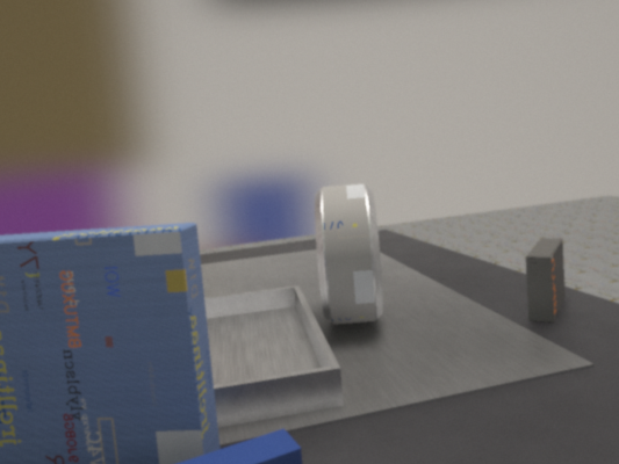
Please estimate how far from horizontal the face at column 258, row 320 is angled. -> approx. 0°
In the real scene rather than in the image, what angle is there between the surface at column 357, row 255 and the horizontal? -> approx. 82°
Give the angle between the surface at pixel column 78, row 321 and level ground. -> approx. 90°
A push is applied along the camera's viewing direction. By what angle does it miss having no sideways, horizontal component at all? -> approx. 81°
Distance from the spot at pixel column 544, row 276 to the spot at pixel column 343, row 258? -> approx. 11.7 cm
